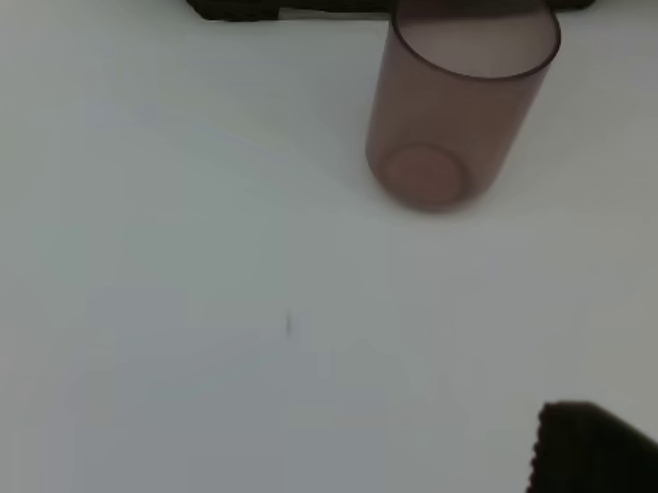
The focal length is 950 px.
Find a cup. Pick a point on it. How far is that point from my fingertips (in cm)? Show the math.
Where the fingertips would meet: pixel (221, 438), depth ≈ 12.4 cm
Cup: pixel (459, 88), depth ≈ 37.0 cm
Forward = object depth − fingertip depth = 37.0 − 12.4 = 24.6 cm
Right of the fingertips ≈ 9.9 cm
Down from the fingertips ≈ -7.6 cm
Total distance = √(forward² + right² + down²) = √(24.6² + 9.9² + (-7.6)²) = 27.6 cm
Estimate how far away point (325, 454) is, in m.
0.366
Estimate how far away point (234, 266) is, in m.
0.422
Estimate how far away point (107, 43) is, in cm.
51.4
